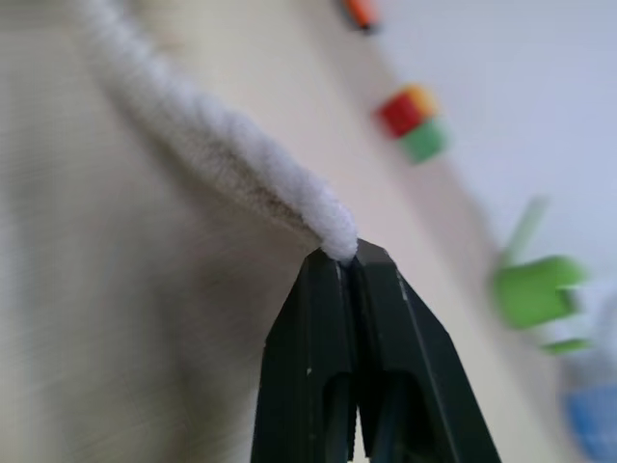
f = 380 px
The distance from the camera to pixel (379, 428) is 2.5 inches.
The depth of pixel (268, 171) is 3.3 inches.
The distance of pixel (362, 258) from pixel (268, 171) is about 1.1 inches.
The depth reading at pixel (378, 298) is 2.7 inches.
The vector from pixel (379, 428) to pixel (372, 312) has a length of 0.7 inches.
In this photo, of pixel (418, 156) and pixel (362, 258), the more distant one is pixel (418, 156).
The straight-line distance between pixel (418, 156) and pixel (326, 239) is 16.4 inches.
